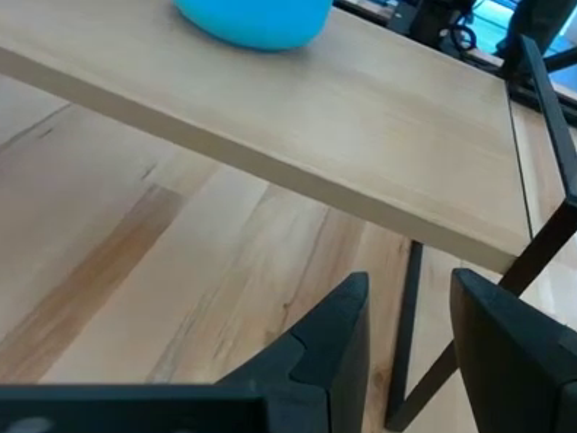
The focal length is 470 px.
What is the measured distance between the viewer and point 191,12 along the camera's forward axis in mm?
235

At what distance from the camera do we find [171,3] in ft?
0.85

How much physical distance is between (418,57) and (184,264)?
20.7 cm

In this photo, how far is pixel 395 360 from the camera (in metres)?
0.30

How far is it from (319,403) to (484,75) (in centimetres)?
32.1

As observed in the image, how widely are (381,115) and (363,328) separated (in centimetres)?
16.4

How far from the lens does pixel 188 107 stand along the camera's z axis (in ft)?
0.63

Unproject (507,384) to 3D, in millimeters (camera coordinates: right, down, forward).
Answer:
(34, 26, 70)

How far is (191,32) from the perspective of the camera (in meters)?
0.24

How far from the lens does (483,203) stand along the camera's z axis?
194 millimetres

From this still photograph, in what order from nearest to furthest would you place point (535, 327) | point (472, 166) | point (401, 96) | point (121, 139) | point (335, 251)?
1. point (535, 327)
2. point (472, 166)
3. point (401, 96)
4. point (335, 251)
5. point (121, 139)

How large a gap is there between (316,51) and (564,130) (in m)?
0.14

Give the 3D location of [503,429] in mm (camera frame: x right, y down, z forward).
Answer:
(35, 35, 72)

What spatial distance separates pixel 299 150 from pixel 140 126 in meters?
0.06

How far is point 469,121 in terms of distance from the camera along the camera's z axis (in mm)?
251

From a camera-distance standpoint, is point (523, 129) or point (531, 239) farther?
point (523, 129)

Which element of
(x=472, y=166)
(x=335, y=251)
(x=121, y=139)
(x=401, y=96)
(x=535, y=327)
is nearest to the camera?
(x=535, y=327)

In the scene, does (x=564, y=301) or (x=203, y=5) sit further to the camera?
(x=564, y=301)

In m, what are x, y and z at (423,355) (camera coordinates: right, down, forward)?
(0.092, 0.095, 0.313)

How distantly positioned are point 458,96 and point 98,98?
0.637ft

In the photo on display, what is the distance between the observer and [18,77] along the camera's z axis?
0.20 metres

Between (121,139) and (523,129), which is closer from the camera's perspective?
(523,129)

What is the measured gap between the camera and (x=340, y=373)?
64 millimetres
